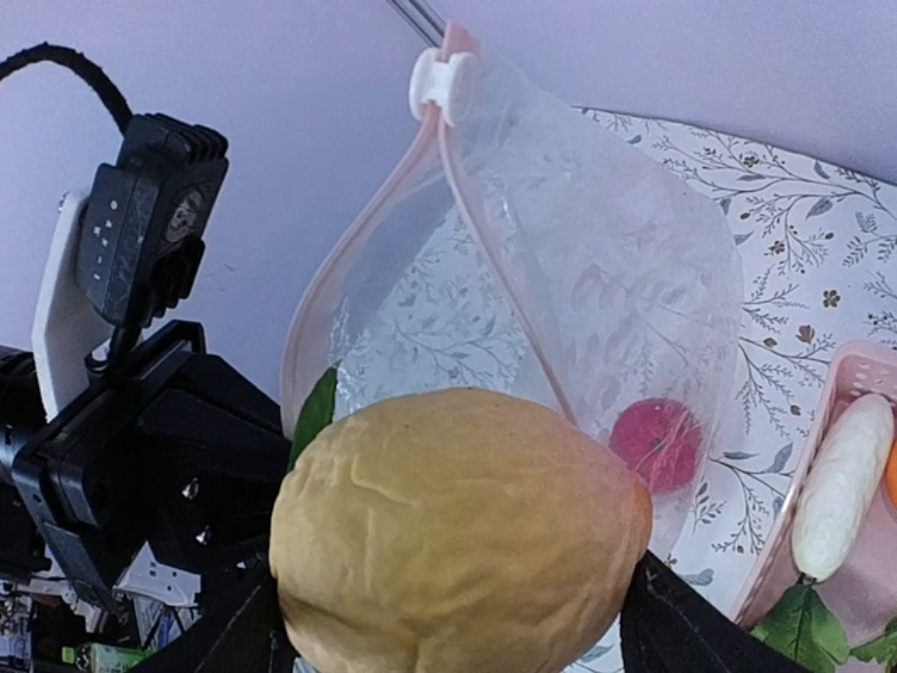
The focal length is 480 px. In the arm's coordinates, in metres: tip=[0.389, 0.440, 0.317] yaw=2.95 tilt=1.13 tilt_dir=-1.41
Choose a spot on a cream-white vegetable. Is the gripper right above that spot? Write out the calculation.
Cream-white vegetable: at (848, 466)
Where the gripper would land: (457, 578)
Offset right in the picture ≈ 0.122 m
Offset up in the picture ≈ 0.038 m
Picture right, in the arm's axes = (cos(yaw), sin(yaw)) = (cos(2.95), sin(2.95)) = (-0.982, 0.190)
Picture up, in the arm's axes = (-sin(yaw), cos(yaw)) = (-0.190, -0.982)
Move = offset right × picture right + offset up × picture up = 0.122 × (-0.982, 0.190) + 0.038 × (-0.190, -0.982) = (-0.127, -0.014) m
New position = tip + move = (0.389, 0.440) + (-0.127, -0.014) = (0.262, 0.426) m
Length of the move = √((-0.127)² + (-0.014)²) = 0.128 m
Lined up (within 0.02 m)? 0.128 ≥ 0.02, so no
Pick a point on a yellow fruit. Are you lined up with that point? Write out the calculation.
Yellow fruit: at (456, 533)
Where the gripper would land: (457, 578)
Offset right in the picture ≈ 0.019 m
Offset up in the picture ≈ 0.005 m
Picture right, in the arm's axes = (cos(yaw), sin(yaw)) = (cos(2.95), sin(2.95)) = (-0.982, 0.190)
Picture up, in the arm's axes = (-sin(yaw), cos(yaw)) = (-0.190, -0.982)
Move = offset right × picture right + offset up × picture up = 0.019 × (-0.982, 0.190) + 0.005 × (-0.190, -0.982) = (-0.020, -0.001) m
New position = tip + move = (0.389, 0.440) + (-0.020, -0.001) = (0.369, 0.439) m
Length of the move = √((-0.020)² + (-0.001)²) = 0.02002 m
Lined up (within 0.02 m)? 0.02002 ≥ 0.02, so no
